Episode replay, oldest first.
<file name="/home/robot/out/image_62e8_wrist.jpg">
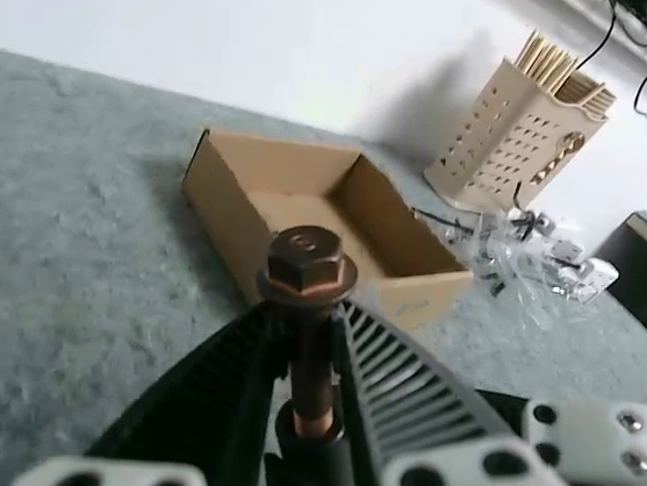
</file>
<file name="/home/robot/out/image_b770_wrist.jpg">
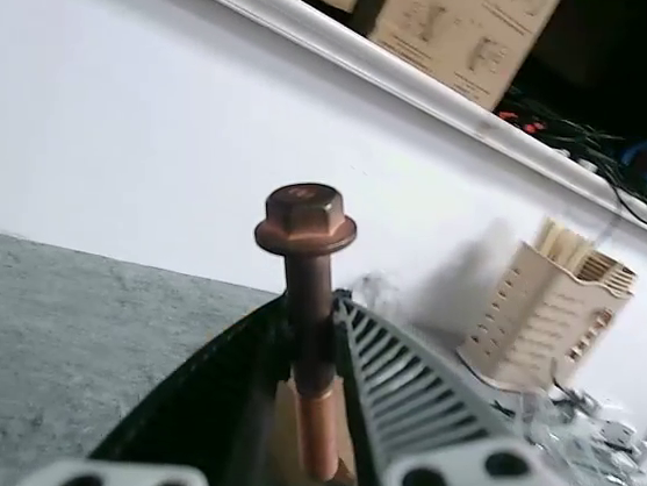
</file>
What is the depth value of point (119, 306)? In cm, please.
around 41.6 centimeters
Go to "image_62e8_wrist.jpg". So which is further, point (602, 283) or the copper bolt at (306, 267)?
point (602, 283)
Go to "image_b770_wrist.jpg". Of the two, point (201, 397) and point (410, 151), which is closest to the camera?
point (201, 397)
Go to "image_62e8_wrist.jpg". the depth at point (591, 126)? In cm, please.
around 57.0 centimeters
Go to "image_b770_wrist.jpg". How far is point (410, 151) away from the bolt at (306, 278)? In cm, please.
around 46.8 centimeters
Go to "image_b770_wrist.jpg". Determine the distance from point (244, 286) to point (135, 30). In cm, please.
around 26.6 centimeters
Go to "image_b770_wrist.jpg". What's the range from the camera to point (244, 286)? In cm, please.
around 55.4 centimeters
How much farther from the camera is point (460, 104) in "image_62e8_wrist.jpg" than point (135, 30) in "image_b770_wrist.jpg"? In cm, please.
26.5 centimeters
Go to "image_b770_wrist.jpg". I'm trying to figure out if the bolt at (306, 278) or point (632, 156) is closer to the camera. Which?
the bolt at (306, 278)
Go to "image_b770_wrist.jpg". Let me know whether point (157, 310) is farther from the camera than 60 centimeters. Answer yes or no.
no
